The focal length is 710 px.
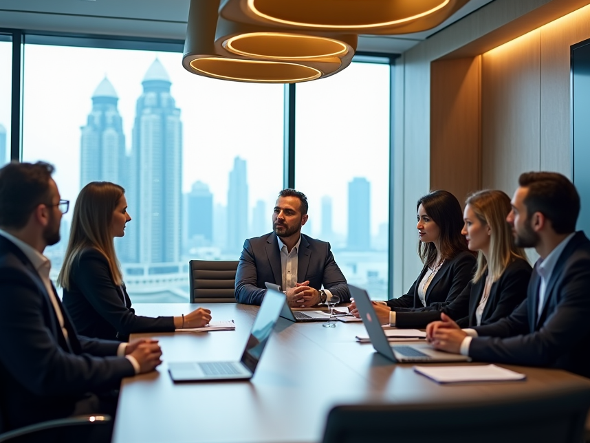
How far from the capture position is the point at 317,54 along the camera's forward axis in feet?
11.2

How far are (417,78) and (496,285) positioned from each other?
4.43 metres

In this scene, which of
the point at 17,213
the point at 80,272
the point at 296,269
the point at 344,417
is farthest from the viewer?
the point at 296,269

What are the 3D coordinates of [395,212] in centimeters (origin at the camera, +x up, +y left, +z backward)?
(10, -108, -764)

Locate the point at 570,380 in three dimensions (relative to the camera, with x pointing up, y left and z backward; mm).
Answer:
(-513, -891, -2281)

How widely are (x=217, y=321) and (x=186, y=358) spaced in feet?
3.31

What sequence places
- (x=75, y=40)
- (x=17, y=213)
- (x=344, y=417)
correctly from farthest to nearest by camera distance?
(x=75, y=40) > (x=17, y=213) > (x=344, y=417)

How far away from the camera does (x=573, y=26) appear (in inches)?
216

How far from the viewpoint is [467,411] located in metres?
1.17

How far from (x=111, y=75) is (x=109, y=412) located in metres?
5.05

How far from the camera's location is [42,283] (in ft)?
7.92

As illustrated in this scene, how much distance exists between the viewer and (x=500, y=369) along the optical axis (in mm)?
2377

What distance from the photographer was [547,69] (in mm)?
5828

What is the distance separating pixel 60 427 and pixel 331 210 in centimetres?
559

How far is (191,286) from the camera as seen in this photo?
5.07 meters

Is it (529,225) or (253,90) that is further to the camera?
(253,90)

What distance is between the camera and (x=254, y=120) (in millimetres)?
7248

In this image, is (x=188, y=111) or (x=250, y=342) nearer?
(x=250, y=342)

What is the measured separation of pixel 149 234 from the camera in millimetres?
7081

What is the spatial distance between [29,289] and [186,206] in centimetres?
501

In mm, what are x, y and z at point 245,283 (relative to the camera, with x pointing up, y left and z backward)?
(-411, 325, -4689)

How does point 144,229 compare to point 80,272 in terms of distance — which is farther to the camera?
point 144,229

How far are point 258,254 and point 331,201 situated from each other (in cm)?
282
